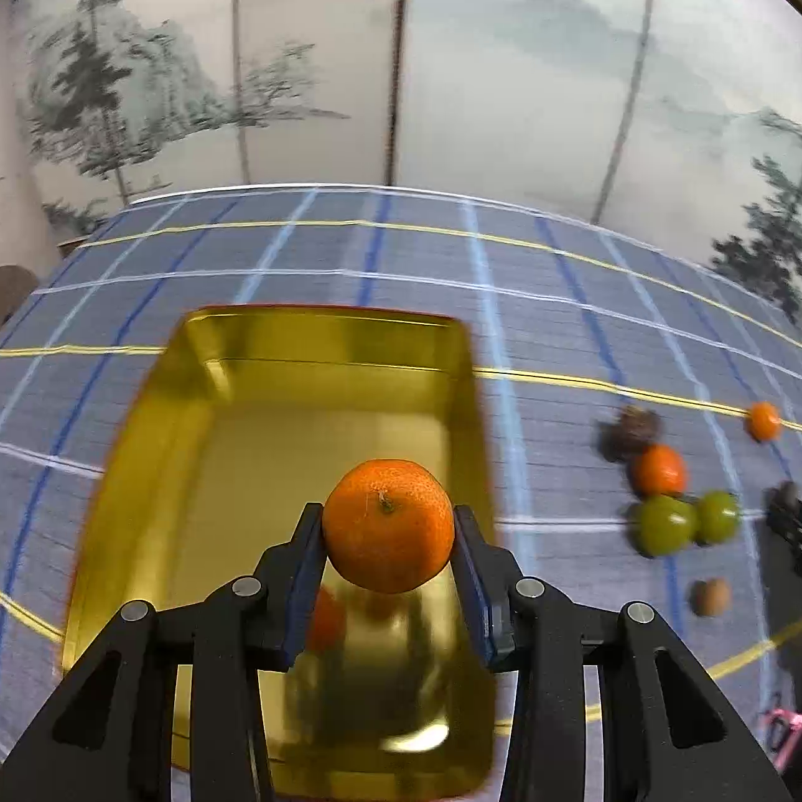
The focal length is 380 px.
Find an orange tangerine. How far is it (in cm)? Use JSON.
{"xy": [388, 516], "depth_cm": 10.0}
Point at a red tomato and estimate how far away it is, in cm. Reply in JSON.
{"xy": [325, 619], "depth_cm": 14.1}
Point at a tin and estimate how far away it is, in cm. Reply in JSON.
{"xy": [261, 440], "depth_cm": 21.5}
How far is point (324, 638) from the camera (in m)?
0.139
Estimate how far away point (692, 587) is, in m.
0.162
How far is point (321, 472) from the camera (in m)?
0.205
